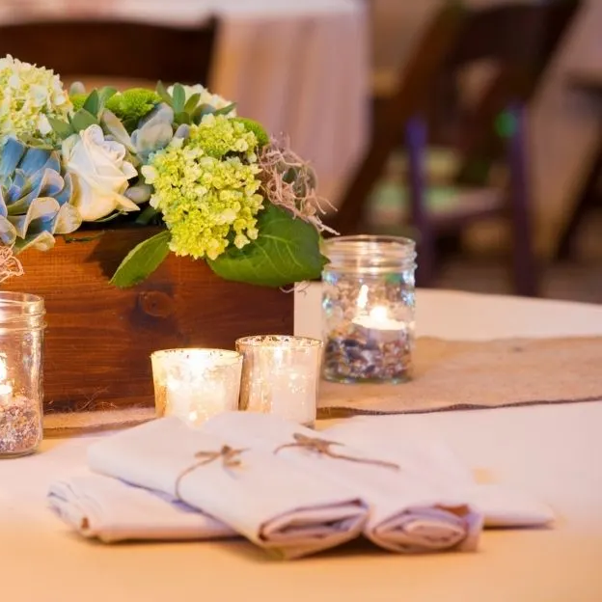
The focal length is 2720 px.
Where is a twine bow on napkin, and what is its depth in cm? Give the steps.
Position in the image: (329, 451)
Opposite edges: (280, 445), (399, 467)
Span in pixels = √((399 - 280)² + (467 - 445)²) = 121 px
True span ≈ 8.4 cm
Distance from the camera = focal length × true span / span in pixels = 2720 × 8.4 / 121 = 188.8 cm
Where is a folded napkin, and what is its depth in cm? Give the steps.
Position in the image: (369, 479)
Opposite edges: (218, 415), (479, 535)
Span in pixels = √((479 - 218)² + (535 - 415)²) = 287 px
True span ≈ 19.4 cm
Distance from the camera = focal length × true span / span in pixels = 2720 × 19.4 / 287 = 183.9 cm
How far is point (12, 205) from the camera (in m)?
2.101
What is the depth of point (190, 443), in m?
1.904
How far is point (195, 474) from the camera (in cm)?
185.5
